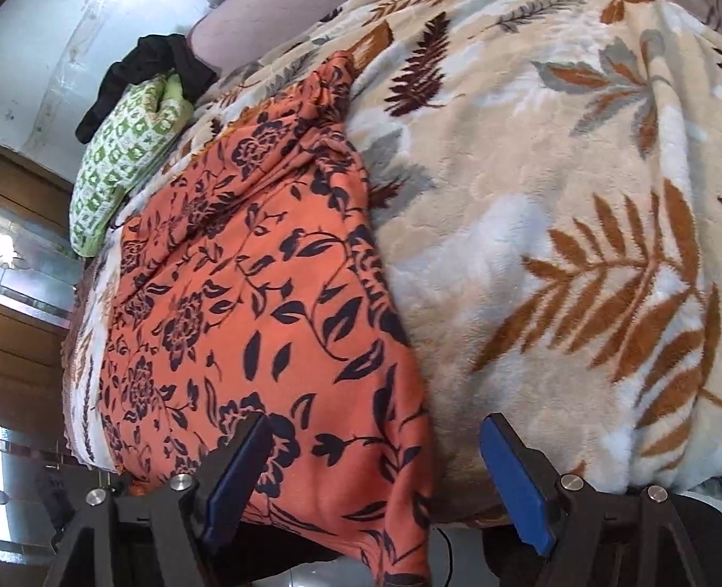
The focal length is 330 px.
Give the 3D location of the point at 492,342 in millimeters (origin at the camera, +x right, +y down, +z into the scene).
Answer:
(63, 22, 146)

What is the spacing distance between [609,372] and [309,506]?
0.184 metres

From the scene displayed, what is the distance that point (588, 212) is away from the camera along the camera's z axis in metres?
0.141

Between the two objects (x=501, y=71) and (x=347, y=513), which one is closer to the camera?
(x=347, y=513)

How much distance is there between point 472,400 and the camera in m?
0.141

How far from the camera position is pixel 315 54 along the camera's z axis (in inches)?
15.70

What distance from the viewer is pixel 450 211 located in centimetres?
18.5

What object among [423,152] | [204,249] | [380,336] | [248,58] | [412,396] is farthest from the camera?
[248,58]

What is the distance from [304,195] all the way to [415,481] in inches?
8.77

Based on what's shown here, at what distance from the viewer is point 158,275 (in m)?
0.359

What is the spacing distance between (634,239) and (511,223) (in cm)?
7.0

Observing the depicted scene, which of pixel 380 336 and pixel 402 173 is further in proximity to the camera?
pixel 402 173

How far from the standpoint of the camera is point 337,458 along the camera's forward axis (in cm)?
16.6

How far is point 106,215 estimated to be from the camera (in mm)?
631

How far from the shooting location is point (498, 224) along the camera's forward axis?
166mm

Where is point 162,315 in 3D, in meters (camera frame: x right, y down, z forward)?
(-0.223, 0.019, 0.317)

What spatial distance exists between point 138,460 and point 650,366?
0.472 meters

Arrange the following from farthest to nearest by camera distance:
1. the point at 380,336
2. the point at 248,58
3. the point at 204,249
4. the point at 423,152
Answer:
the point at 248,58 → the point at 204,249 → the point at 423,152 → the point at 380,336

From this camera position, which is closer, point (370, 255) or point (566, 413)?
point (566, 413)

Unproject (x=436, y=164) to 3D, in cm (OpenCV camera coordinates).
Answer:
(5.0, -8.9, 20.6)

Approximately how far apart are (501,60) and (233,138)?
296mm

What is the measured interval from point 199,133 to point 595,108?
1.987 feet

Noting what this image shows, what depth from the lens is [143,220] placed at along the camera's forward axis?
43.6cm
